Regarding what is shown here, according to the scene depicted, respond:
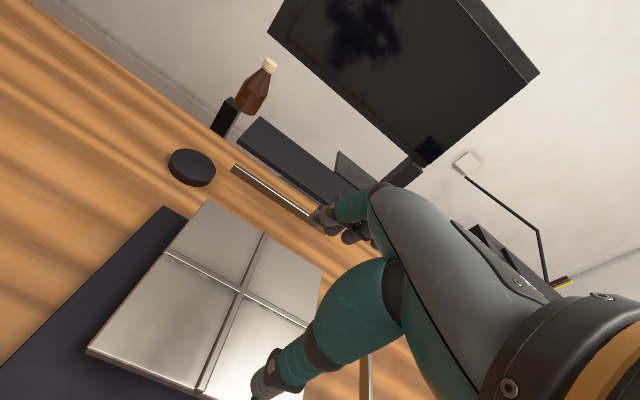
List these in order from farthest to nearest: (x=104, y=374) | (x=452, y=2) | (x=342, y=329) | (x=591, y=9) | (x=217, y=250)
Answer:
(x=591, y=9), (x=452, y=2), (x=217, y=250), (x=104, y=374), (x=342, y=329)

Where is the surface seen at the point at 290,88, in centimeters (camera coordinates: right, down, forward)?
(-16.8, -63.7, 155.3)

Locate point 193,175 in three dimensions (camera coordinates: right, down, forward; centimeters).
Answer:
(-19.0, -3.7, 40.8)

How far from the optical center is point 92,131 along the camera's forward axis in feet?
1.202

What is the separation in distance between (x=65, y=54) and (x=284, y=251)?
456mm

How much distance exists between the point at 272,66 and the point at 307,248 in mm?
397

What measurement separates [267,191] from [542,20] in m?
1.594

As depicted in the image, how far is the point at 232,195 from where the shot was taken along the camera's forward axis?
1.497 ft

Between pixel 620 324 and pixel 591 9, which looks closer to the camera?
pixel 620 324

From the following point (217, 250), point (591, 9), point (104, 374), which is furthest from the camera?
point (591, 9)

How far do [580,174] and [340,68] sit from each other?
70.51 inches

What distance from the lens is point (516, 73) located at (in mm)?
638

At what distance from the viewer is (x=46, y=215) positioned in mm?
276

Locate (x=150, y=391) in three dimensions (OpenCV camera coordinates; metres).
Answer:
(-0.143, 0.162, 0.230)

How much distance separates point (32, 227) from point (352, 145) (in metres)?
1.564

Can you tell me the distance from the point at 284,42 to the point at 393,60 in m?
0.268

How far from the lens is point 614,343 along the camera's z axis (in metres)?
0.049

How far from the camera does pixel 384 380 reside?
41.6cm

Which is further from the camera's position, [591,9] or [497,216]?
[497,216]

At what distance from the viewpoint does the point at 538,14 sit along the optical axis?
1.231m

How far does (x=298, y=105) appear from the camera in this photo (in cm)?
160.3

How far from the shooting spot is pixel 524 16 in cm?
124.1

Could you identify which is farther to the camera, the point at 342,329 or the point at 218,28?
the point at 218,28
